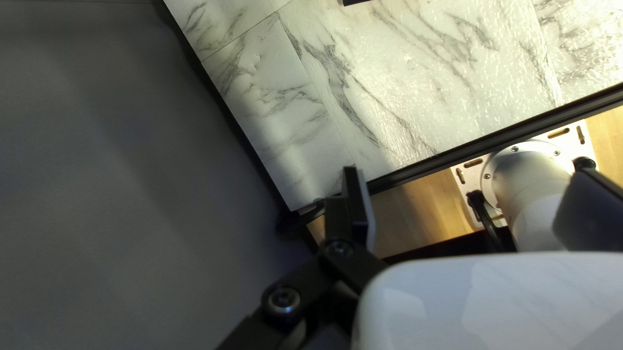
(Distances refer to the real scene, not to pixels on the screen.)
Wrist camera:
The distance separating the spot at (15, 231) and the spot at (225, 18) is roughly 406 mm.
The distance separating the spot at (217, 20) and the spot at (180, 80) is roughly 111 mm.
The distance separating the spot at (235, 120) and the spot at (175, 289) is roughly 312 mm.
